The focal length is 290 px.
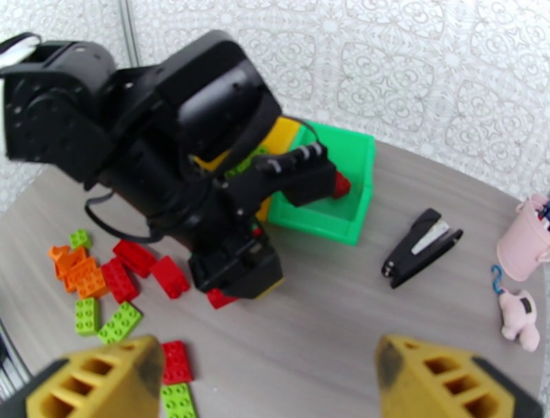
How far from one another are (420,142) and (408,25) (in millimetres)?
251

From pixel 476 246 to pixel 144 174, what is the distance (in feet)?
1.535

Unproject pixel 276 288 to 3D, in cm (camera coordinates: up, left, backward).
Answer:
(-9.4, -0.4, -34.5)

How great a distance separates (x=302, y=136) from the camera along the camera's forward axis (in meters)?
0.430

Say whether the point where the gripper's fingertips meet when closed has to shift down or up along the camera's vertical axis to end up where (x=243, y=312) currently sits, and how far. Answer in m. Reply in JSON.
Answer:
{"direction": "down", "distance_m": 0.070}

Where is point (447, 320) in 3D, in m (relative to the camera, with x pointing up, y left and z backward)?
(-0.141, -0.228, -0.298)

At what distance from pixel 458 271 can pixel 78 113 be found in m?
0.458

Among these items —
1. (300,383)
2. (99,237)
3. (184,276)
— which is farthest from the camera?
(99,237)

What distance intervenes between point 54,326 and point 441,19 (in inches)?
31.25

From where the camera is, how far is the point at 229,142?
0.530 ft

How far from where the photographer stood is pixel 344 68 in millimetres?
512

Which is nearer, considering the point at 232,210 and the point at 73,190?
the point at 232,210

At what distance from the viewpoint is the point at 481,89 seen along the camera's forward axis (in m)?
0.387

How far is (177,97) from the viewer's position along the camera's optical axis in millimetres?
139

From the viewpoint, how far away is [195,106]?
0.146 meters

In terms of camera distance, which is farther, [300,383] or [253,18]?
[253,18]

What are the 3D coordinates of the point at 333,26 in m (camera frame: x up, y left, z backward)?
(0.356, -0.116, -0.457)

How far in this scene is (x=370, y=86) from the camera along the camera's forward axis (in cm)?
51.2

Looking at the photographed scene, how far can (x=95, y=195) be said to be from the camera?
0.462 metres

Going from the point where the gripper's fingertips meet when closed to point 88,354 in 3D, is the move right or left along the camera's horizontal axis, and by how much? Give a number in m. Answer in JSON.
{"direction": "left", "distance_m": 0.060}

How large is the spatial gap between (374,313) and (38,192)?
69.3cm

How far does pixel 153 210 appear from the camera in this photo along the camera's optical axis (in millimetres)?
182

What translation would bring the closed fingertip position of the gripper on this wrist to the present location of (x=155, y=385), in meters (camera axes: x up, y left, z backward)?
(-0.012, 0.043, 0.011)

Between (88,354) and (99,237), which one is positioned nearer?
(88,354)

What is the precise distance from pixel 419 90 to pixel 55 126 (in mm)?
565

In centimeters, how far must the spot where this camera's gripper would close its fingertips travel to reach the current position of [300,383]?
22.3

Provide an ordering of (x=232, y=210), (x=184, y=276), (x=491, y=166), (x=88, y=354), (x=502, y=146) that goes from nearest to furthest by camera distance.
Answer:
(x=88, y=354) < (x=232, y=210) < (x=184, y=276) < (x=502, y=146) < (x=491, y=166)
